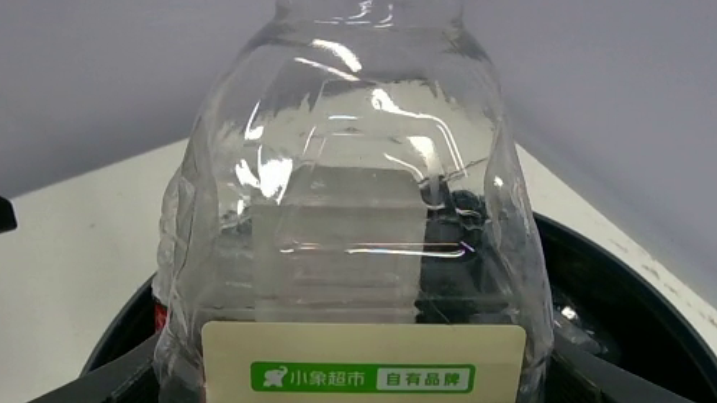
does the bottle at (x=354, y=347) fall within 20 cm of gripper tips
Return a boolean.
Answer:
True
